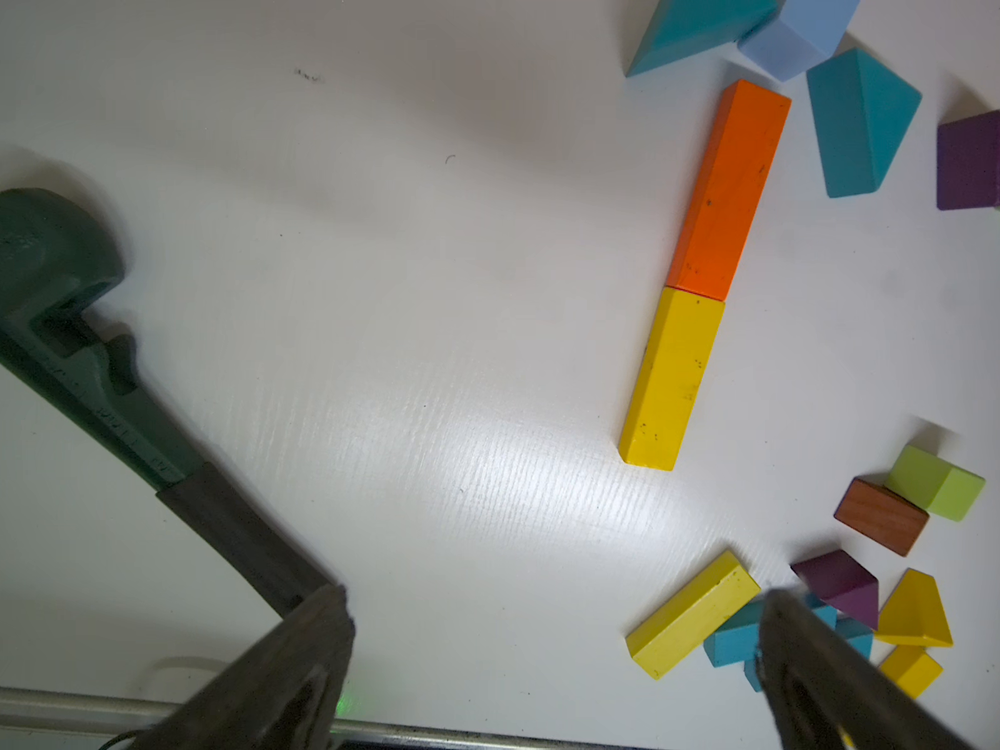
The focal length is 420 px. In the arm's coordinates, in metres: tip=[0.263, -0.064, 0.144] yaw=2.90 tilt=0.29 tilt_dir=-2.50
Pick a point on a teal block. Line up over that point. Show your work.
Teal block: pixel (690, 27)
Where the gripper would land: (507, 411)
Error right in the image ≈ 0.074 m
Error up in the image ≈ 0.155 m
Image right, in the arm's axes = (cos(yaw), sin(yaw)) = (cos(2.90), sin(2.90)) = (-0.971, 0.239)
Image up, in the arm's axes = (-sin(yaw), cos(yaw)) = (-0.239, -0.971)
Move = error right × image right + error up × image up = 0.074 × (-0.971, 0.239) + 0.155 × (-0.239, -0.971) = (-0.109, -0.133) m
Target = tip + move = (0.263, -0.064) + (-0.109, -0.133) = (0.154, -0.197) m
Length of the move = √((-0.109)² + (-0.133)²) = 0.172 m
Lined up before the move (within 0.02 m)? 0.172 ≥ 0.02, so no
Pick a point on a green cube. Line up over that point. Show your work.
Green cube: pixel (937, 485)
Where the gripper would land: (507, 411)
Error right in the image ≈ 0.252 m
Error up in the image ≈ -0.051 m
Image right, in the arm's axes = (cos(yaw), sin(yaw)) = (cos(2.90), sin(2.90)) = (-0.971, 0.239)
Image up, in the arm's axes = (-sin(yaw), cos(yaw)) = (-0.239, -0.971)
Move = error right × image right + error up × image up = 0.252 × (-0.971, 0.239) + (-0.051) × (-0.239, -0.971) = (-0.233, 0.110) m
Target = tip + move = (0.263, -0.064) + (-0.233, 0.110) = (0.030, 0.046) m
Length of the move = √((-0.233)² + 0.110²) = 0.258 m
Lined up before the move (within 0.02 m)? 0.258 ≥ 0.02, so no
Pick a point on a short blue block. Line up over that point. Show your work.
Short blue block: pixel (865, 105)
Where the gripper would land: (507, 411)
Error right in the image ≈ 0.158 m
Error up in the image ≈ 0.134 m
Image right, in the arm's axes = (cos(yaw), sin(yaw)) = (cos(2.90), sin(2.90)) = (-0.971, 0.239)
Image up, in the arm's axes = (-sin(yaw), cos(yaw)) = (-0.239, -0.971)
Move = error right × image right + error up × image up = 0.158 × (-0.971, 0.239) + 0.134 × (-0.239, -0.971) = (-0.185, -0.092) m
Target = tip + move = (0.263, -0.064) + (-0.185, -0.092) = (0.078, -0.156) m
Length of the move = √((-0.185)² + (-0.092)²) = 0.207 m
Lined up before the move (within 0.02 m)? 0.207 ≥ 0.02, so no
